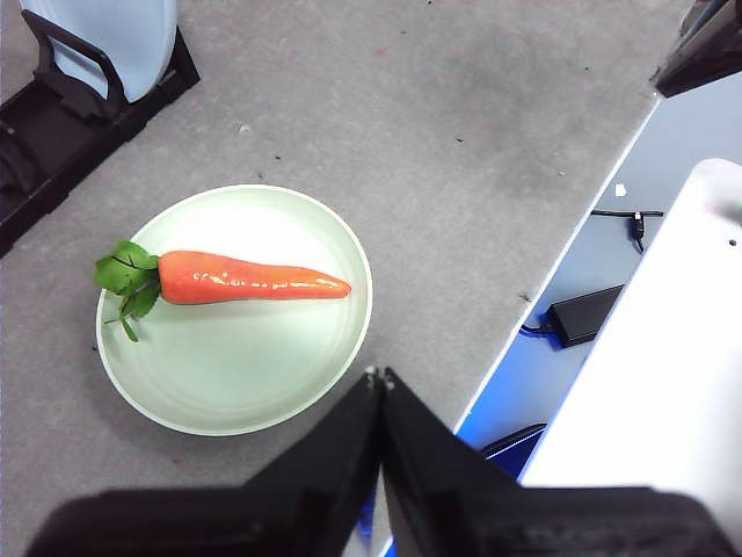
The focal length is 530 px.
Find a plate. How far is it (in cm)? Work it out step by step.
Location: (233, 315)
Opposite edges: (170, 427), (301, 194)
Apparent size = sqrt((301 - 170)^2 + (427 - 194)^2) = 267 px
Real size: about 19.7 cm
Distance = focal length * real size / apparent size = 530 * 19.7 / 267 = 39.1 cm
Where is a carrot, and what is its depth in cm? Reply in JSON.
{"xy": [249, 280], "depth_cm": 39.1}
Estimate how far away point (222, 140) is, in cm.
48.1
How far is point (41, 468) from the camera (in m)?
0.360
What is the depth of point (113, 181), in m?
0.463
